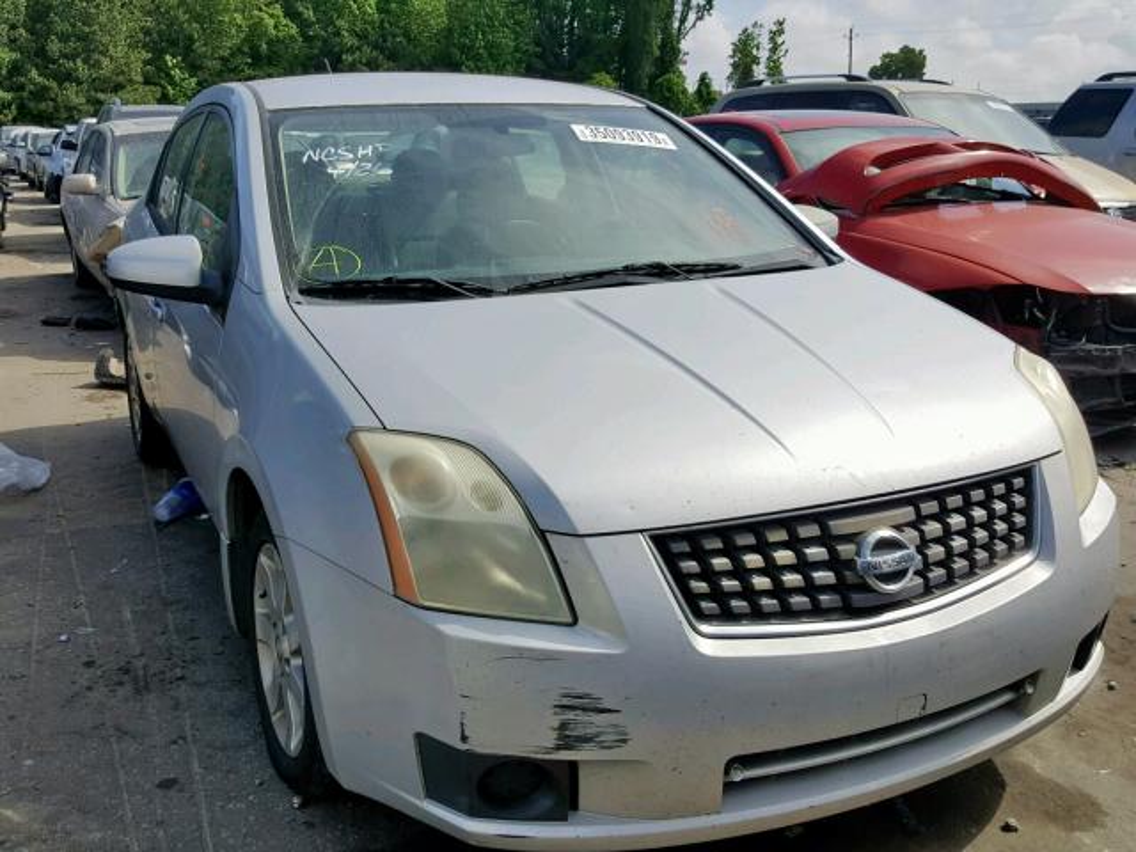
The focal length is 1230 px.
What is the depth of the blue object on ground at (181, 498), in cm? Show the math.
Edges: (153, 514), (201, 499)
True span: about 19.9 cm
Apparent span = sqrt((201 - 153)^2 + (514 - 499)^2) = 50 px
Depth = focal length * true span / apparent span = 1230 * 19.9 / 50 = 489.5 cm
